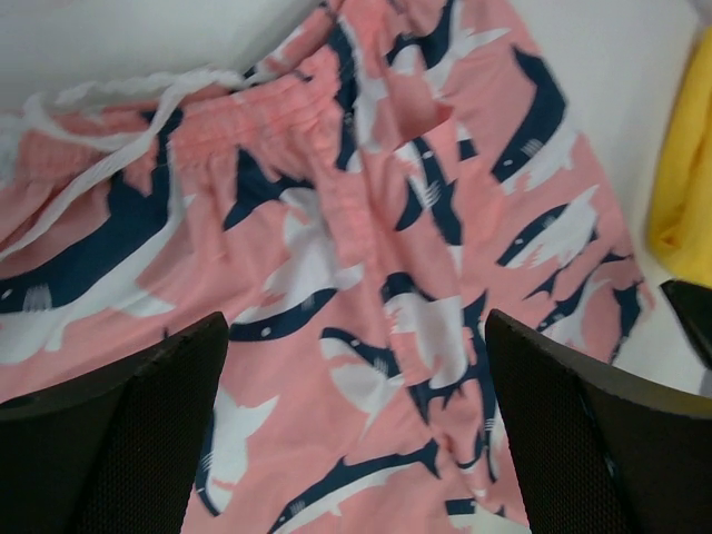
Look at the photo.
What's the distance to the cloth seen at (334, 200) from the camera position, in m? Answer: 0.241 m or so.
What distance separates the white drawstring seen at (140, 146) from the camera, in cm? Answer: 18.9 cm.
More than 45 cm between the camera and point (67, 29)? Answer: Nope
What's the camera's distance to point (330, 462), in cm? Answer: It's about 29.0 cm away.
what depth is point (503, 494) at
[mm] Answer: Point (503, 494) sits about 385 mm away.
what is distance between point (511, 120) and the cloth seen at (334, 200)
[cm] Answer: They're about 16.1 cm apart.
